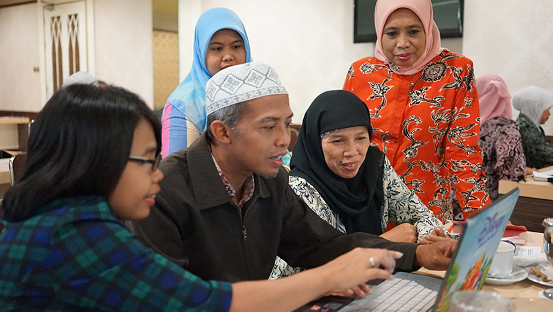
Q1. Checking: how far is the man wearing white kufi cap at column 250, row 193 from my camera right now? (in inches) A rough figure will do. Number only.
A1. 71

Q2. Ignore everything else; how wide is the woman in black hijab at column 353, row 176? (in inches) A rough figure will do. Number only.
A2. 19

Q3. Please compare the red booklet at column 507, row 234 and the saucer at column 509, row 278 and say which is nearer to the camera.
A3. saucer

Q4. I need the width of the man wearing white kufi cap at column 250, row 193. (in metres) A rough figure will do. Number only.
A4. 0.44

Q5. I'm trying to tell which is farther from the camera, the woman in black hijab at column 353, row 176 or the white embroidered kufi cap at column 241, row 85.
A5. woman in black hijab

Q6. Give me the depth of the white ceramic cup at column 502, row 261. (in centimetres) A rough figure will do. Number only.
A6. 176

